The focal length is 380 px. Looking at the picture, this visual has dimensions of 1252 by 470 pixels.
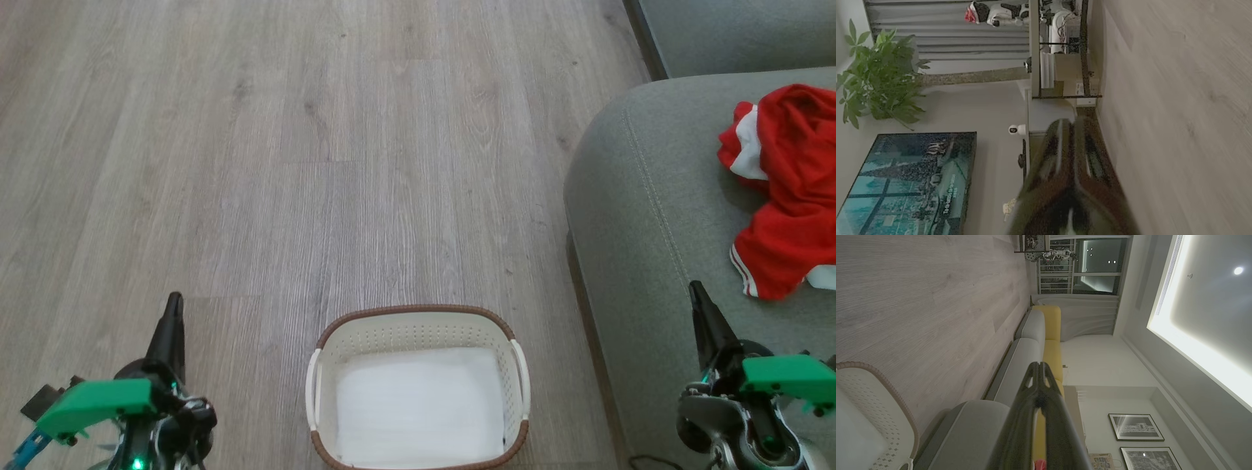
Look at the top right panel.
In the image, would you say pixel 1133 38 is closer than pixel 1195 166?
No

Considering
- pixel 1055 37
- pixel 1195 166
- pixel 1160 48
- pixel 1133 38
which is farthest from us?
pixel 1055 37

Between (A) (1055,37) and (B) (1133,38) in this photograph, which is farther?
(A) (1055,37)

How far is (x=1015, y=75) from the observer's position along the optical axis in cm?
308.9

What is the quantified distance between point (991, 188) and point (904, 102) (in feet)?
3.955

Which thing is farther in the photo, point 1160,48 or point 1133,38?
point 1133,38

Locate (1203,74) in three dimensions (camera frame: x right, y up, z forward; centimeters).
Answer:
(44.5, 11.7, 105.2)

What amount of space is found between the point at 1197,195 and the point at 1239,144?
12.21 inches

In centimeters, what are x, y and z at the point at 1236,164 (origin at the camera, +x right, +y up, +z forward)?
(46.3, -11.3, 92.9)

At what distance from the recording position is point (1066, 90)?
8.108ft

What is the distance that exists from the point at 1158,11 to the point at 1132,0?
0.354m

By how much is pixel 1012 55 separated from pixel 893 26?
1.197 m

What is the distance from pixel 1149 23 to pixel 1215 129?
620 millimetres

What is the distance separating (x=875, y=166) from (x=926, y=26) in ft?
5.126

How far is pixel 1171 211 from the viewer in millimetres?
1409

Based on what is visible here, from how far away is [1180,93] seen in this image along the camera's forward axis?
122.6 cm

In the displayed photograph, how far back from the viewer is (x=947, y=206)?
2.434 m

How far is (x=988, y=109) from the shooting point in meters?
3.158

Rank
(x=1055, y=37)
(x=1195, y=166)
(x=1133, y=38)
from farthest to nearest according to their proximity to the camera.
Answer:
1. (x=1055, y=37)
2. (x=1133, y=38)
3. (x=1195, y=166)

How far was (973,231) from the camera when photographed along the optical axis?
2.345m

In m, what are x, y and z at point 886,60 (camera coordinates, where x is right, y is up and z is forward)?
(-1.266, 0.466, 3.184)

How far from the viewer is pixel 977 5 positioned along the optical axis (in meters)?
3.472

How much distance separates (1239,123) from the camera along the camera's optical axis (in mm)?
896
